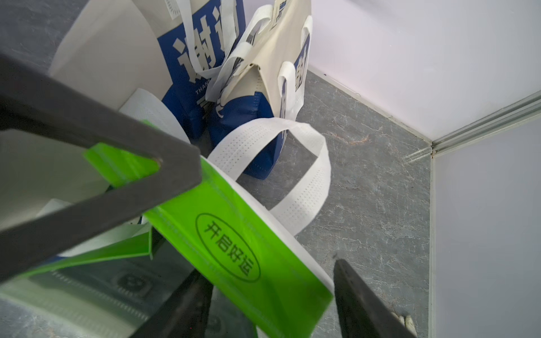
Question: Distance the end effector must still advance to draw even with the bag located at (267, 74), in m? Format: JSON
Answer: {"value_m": 0.131}

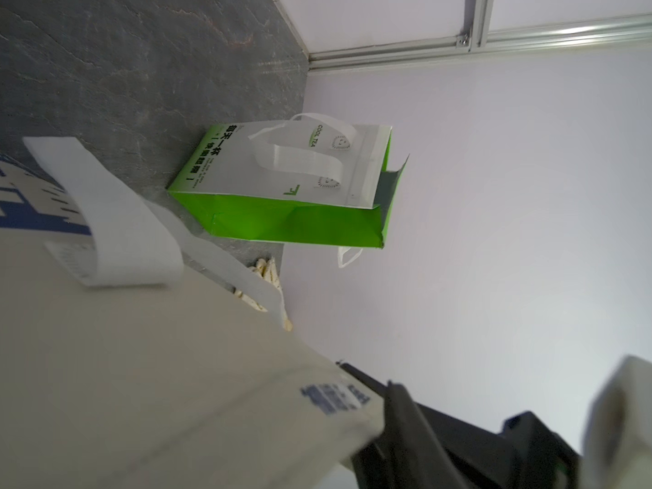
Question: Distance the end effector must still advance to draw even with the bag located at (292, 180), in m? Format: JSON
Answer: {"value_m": 0.264}

